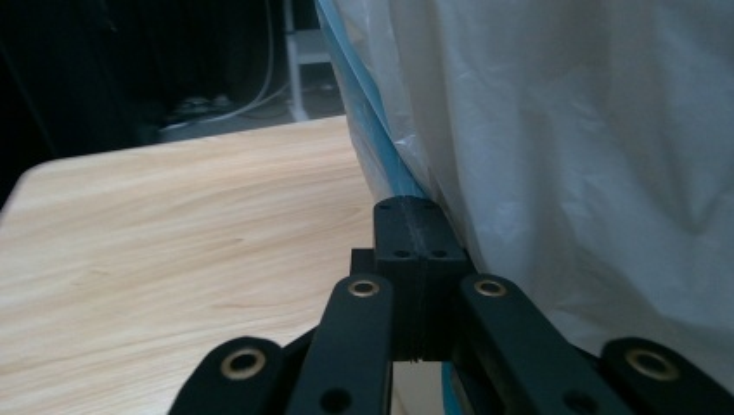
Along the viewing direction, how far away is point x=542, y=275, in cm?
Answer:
Depth: 11.4 centimetres.
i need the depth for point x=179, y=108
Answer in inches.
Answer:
Estimated at 72.8 inches.
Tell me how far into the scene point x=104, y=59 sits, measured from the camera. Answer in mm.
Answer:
1096 millimetres, roughly.
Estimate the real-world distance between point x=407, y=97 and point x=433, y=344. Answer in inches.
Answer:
About 2.9 inches, straight-line.
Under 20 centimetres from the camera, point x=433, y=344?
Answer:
yep
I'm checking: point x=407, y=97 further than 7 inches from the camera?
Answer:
nope
